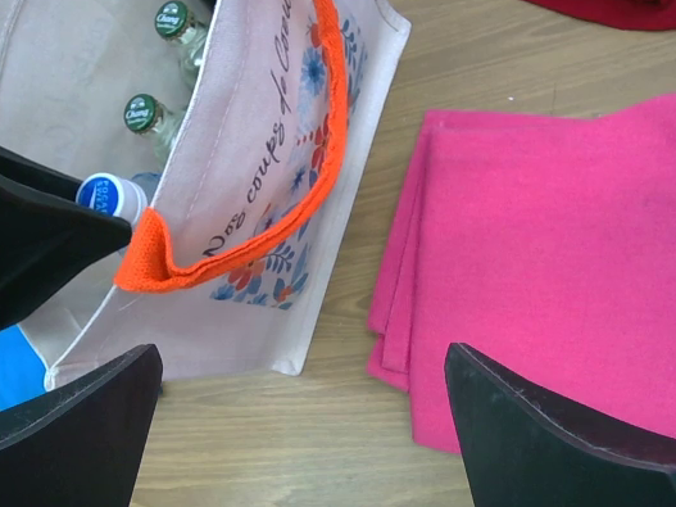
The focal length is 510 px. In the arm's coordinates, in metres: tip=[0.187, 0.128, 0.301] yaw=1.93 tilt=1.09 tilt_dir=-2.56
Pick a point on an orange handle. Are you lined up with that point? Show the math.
Orange handle: at (146, 270)
Spot straight below the gripper: (446, 371)
Gap right in the image ≈ -0.092 m
Gap up in the image ≈ 0.042 m
Image right, in the arm's axes = (cos(yaw), sin(yaw)) = (cos(1.93), sin(1.93)) = (-0.352, 0.936)
Image up, in the arm's axes = (-sin(yaw), cos(yaw)) = (-0.936, -0.352)
Move = gap right × image right + gap up × image up = -0.092 × (-0.352, 0.936) + 0.042 × (-0.936, -0.352) = (-0.007, -0.101) m
New position = tip + move = (0.187, 0.128) + (-0.007, -0.101) = (0.180, 0.027) m
Length of the move = √((-0.007)² + (-0.101)²) = 0.101 m
Lined up (within 0.02 m)? 0.101 ≥ 0.02, so no
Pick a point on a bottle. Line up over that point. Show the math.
Bottle: at (178, 26)
Spot straight below the gripper: (446, 371)
Gap right in the image ≈ -0.142 m
Gap up in the image ≈ 0.233 m
Image right, in the arm's axes = (cos(yaw), sin(yaw)) = (cos(1.93), sin(1.93)) = (-0.352, 0.936)
Image up, in the arm's axes = (-sin(yaw), cos(yaw)) = (-0.936, -0.352)
Move = gap right × image right + gap up × image up = -0.142 × (-0.352, 0.936) + 0.233 × (-0.936, -0.352) = (-0.168, -0.215) m
New position = tip + move = (0.187, 0.128) + (-0.168, -0.215) = (0.019, -0.087) m
Length of the move = √((-0.168)² + (-0.215)²) = 0.273 m
Lined up already (within 0.02 m)? 0.273 ≥ 0.02, so no
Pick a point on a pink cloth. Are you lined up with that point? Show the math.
Pink cloth: at (557, 244)
Spot straight below the gripper: (446, 371)
Gap right in the image ≈ 0.089 m
Gap up in the image ≈ 0.089 m
Image right, in the arm's axes = (cos(yaw), sin(yaw)) = (cos(1.93), sin(1.93)) = (-0.352, 0.936)
Image up, in the arm's axes = (-sin(yaw), cos(yaw)) = (-0.936, -0.352)
Move = gap right × image right + gap up × image up = 0.089 × (-0.352, 0.936) + 0.089 × (-0.936, -0.352) = (-0.115, 0.052) m
New position = tip + move = (0.187, 0.128) + (-0.115, 0.052) = (0.072, 0.180) m
Length of the move = √((-0.115)² + 0.052²) = 0.126 m
Lined up (within 0.02 m)? 0.126 ≥ 0.02, so no
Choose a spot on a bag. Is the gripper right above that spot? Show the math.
Bag: at (295, 140)
Spot straight below the gripper: (446, 371)
Gap right in the image ≈ -0.062 m
Gap up in the image ≈ 0.141 m
Image right, in the arm's axes = (cos(yaw), sin(yaw)) = (cos(1.93), sin(1.93)) = (-0.352, 0.936)
Image up, in the arm's axes = (-sin(yaw), cos(yaw)) = (-0.936, -0.352)
Move = gap right × image right + gap up × image up = -0.062 × (-0.352, 0.936) + 0.141 × (-0.936, -0.352) = (-0.110, -0.108) m
New position = tip + move = (0.187, 0.128) + (-0.110, -0.108) = (0.077, 0.020) m
Length of the move = √((-0.110)² + (-0.108)²) = 0.154 m
Lined up (within 0.02 m)? 0.154 ≥ 0.02, so no
